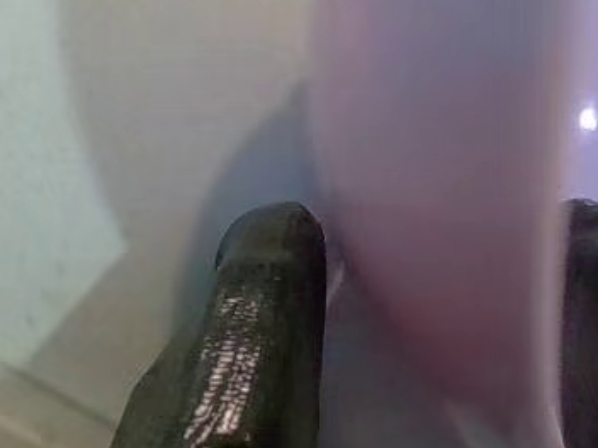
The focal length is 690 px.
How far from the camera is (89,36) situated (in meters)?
0.096

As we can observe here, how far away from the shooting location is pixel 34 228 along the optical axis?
8.9cm

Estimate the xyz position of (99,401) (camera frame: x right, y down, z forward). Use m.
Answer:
(-0.025, 0.022, 0.088)

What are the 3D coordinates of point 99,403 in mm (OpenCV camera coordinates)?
(-24, 22, 88)

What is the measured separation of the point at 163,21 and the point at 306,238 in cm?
4.0

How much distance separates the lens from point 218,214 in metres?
0.100

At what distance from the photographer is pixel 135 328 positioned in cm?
9.2

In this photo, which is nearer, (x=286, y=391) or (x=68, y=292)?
(x=286, y=391)

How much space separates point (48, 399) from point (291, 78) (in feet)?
0.190

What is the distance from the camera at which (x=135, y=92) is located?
0.097 metres

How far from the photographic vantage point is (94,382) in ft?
0.291

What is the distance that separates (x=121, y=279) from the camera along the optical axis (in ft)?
0.303

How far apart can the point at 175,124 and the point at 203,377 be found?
0.151ft

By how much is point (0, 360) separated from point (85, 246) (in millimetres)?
17

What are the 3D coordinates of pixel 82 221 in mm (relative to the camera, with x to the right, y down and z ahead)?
(-27, 0, 91)

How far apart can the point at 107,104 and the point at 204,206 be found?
0.062 feet

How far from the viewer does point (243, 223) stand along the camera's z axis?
94 mm

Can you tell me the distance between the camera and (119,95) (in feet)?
0.316

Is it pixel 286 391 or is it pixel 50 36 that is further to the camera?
pixel 50 36
